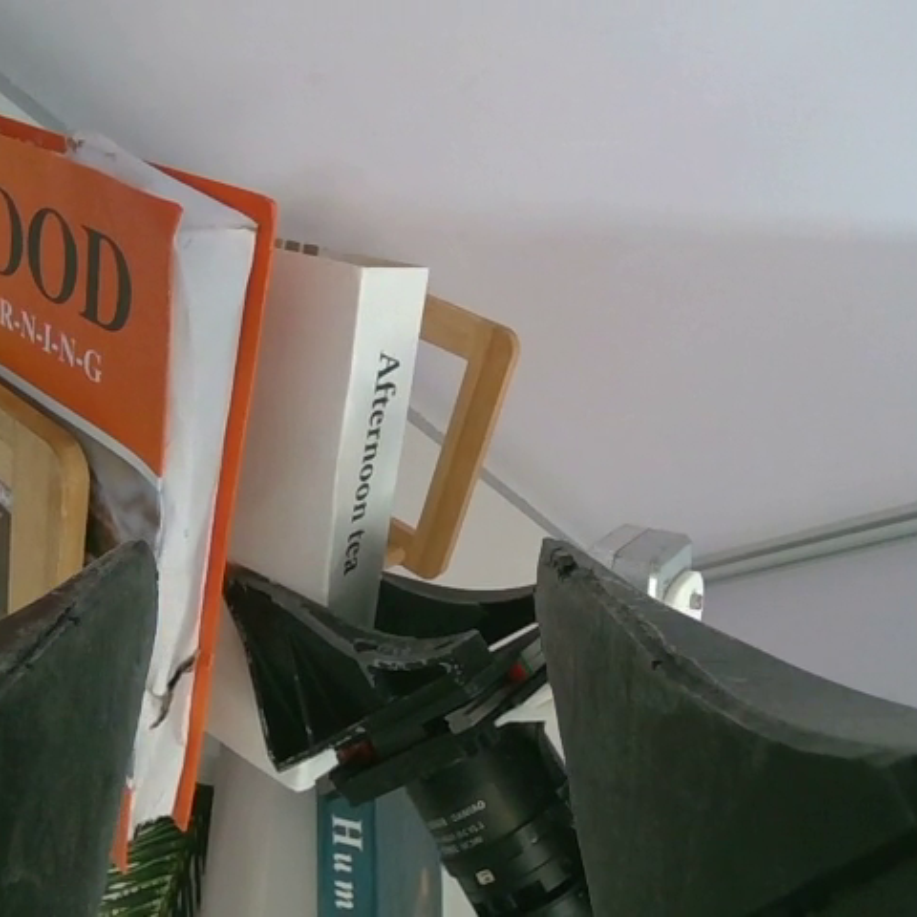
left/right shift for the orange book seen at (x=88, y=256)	0.08 m left
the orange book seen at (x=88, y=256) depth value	0.26 m
